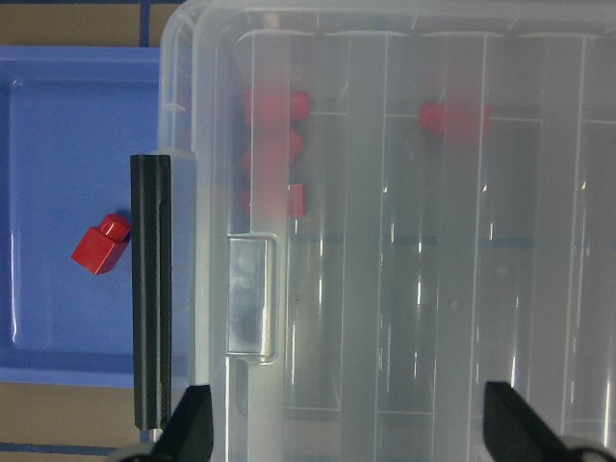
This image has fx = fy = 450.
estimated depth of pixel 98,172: 45.4 centimeters.
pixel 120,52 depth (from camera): 42.0 centimeters.
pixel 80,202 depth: 45.7 centimeters.
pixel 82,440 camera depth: 47.5 centimeters.
